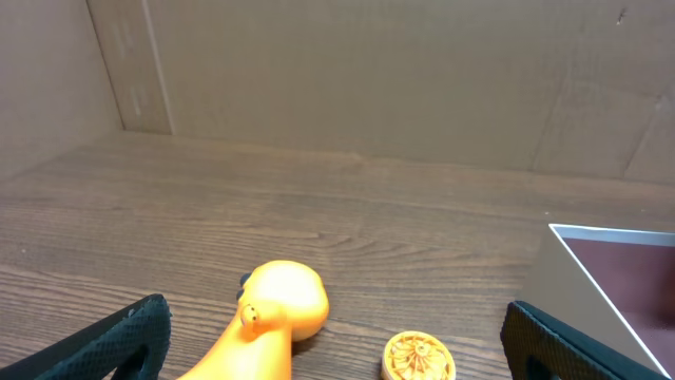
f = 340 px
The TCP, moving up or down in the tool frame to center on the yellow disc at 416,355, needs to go 5.7 inches down.
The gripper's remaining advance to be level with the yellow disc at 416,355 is 3.9 inches.
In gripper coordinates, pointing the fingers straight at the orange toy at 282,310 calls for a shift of 1.5 inches to the left and 4.0 inches down.
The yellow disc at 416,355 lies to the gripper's right.
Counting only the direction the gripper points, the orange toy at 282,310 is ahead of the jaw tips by 4.0 inches.
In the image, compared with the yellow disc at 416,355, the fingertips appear higher.
